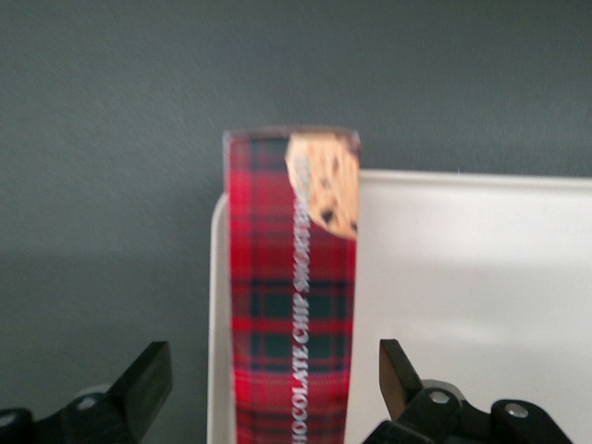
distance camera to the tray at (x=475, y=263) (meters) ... 0.20
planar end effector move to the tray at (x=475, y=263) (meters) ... right 0.11, then up 0.03
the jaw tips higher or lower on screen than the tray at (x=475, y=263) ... lower
